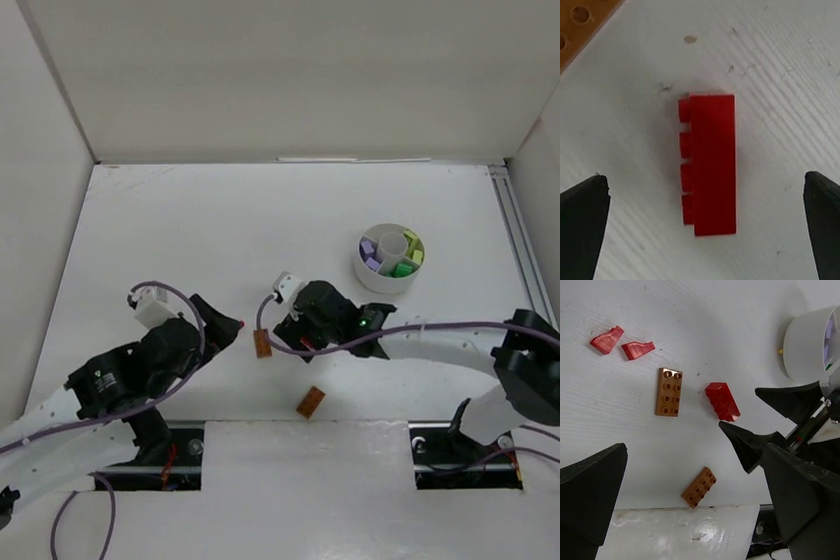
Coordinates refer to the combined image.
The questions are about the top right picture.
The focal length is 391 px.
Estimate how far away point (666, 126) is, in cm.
19.6
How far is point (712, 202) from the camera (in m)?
0.17
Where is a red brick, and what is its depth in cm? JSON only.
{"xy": [712, 163], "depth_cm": 17.0}
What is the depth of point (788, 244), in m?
0.21
